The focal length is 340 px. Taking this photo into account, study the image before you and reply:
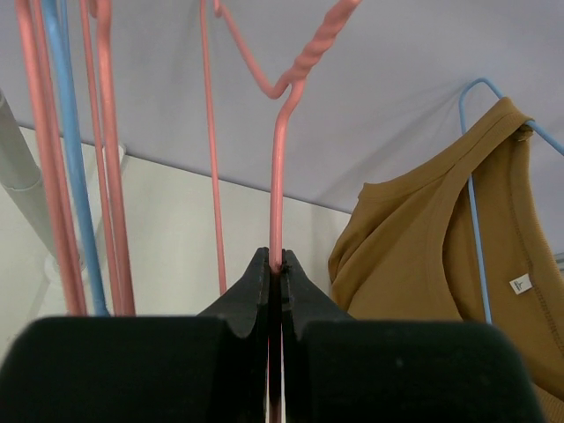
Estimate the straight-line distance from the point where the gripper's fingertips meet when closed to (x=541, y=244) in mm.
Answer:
223

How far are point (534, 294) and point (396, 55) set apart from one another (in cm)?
23.9

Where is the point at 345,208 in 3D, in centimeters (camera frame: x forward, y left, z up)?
(62.1, -11.1, 1.1)

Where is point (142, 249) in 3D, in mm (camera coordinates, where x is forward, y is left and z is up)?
(482, 198, -49)

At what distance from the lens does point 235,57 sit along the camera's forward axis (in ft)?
1.135

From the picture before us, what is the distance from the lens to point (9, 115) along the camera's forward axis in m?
0.175

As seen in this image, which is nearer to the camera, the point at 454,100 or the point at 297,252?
the point at 454,100

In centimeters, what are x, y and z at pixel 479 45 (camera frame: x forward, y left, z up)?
(31.0, -18.0, 15.5)

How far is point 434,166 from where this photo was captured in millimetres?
357

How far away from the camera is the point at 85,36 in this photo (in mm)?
331

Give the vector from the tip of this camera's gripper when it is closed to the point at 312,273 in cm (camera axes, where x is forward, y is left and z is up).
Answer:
(41.1, -4.9, -7.7)

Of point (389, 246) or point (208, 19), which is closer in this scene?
point (208, 19)

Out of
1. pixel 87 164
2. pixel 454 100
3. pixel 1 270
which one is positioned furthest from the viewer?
pixel 87 164

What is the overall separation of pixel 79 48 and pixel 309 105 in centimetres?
24.9

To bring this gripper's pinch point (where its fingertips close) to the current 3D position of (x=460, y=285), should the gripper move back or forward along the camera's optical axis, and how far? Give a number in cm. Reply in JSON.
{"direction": "forward", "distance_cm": 15.8}

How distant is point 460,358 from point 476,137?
32.8 centimetres

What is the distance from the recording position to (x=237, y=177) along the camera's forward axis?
1.836ft

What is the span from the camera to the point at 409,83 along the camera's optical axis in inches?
14.01

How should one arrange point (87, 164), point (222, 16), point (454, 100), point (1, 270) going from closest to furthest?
point (222, 16)
point (454, 100)
point (1, 270)
point (87, 164)

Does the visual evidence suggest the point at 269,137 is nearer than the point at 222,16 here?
No

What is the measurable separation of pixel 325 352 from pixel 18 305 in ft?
1.646

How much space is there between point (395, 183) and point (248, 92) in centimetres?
20.3

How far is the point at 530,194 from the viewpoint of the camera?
0.887ft

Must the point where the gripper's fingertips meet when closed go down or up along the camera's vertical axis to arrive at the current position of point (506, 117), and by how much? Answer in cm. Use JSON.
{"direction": "up", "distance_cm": 10.1}

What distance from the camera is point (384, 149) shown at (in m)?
0.458

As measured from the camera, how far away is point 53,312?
0.400 m
